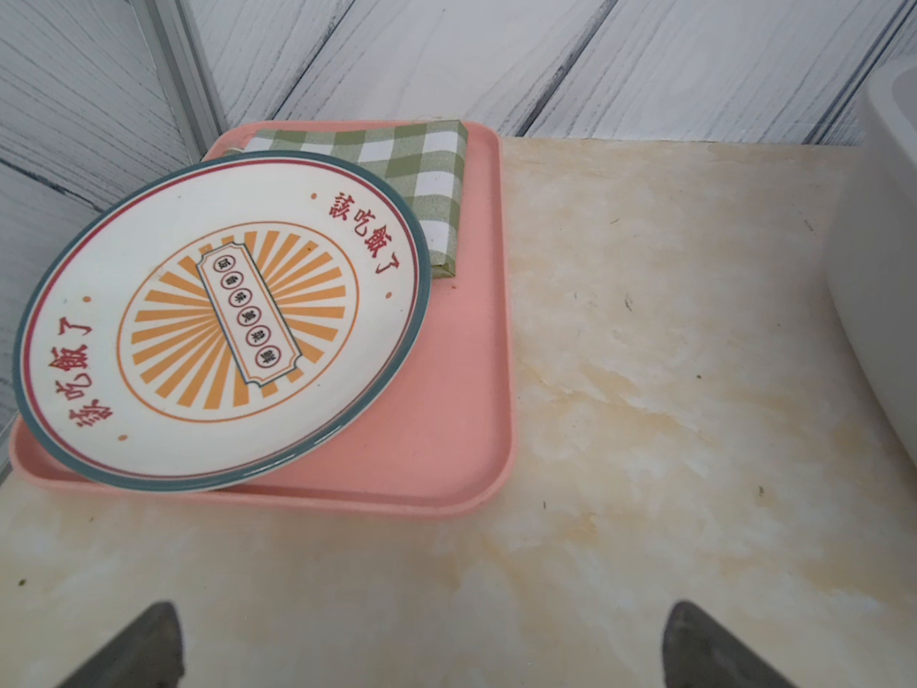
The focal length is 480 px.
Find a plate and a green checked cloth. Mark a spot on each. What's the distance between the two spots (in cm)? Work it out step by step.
Plate: pixel (223, 319), depth ≈ 24.9 cm
Green checked cloth: pixel (416, 156), depth ≈ 33.3 cm
Difference across the image ≈ 14.8 cm
Depth difference = 33.3 − 24.9 = 8.4 cm
Distance = √(difference across the image² + depth difference²) = √(14.8² + 8.4²) = 17.0 cm
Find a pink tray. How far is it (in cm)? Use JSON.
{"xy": [421, 457], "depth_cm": 20.7}
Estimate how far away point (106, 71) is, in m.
0.347
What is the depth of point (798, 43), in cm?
33.9
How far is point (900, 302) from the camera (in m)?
0.187
